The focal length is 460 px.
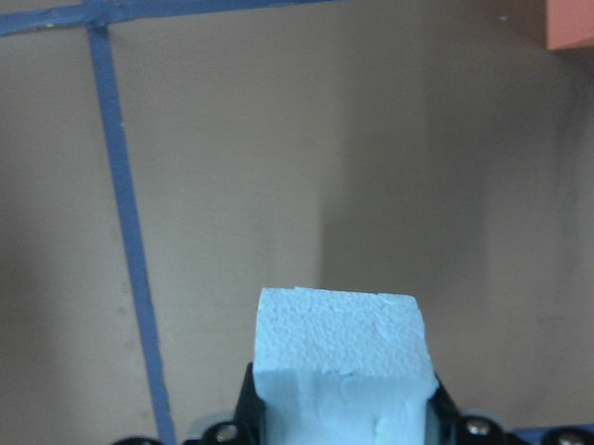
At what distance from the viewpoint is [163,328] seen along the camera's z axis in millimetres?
245

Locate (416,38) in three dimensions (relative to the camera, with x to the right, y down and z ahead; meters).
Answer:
(0.055, -0.084, 0.210)

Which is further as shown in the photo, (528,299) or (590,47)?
(528,299)

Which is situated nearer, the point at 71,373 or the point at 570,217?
the point at 570,217

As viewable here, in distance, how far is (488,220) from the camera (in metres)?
0.226

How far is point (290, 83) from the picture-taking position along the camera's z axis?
0.217 metres

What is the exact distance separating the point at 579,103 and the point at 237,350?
0.685 ft

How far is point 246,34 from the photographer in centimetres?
21.3

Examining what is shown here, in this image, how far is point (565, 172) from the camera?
21.9 cm

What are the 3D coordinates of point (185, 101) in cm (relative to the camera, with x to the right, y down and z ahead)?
(-5.4, -5.8, 22.1)

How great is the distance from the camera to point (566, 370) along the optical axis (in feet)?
0.788

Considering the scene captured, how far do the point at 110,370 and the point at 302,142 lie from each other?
16.1cm

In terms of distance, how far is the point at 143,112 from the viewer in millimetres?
223

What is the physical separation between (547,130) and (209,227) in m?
0.170

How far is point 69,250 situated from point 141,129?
74mm

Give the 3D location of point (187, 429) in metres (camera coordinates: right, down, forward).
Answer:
(-0.061, 0.115, 0.256)

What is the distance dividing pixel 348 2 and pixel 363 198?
0.091m

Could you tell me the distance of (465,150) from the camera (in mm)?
219

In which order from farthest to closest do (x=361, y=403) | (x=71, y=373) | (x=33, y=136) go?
(x=71, y=373)
(x=33, y=136)
(x=361, y=403)

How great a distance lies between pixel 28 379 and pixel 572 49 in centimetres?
32.5

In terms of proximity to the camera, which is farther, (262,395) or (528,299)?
(528,299)

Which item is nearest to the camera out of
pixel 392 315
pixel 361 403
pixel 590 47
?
pixel 361 403

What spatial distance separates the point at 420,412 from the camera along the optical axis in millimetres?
131
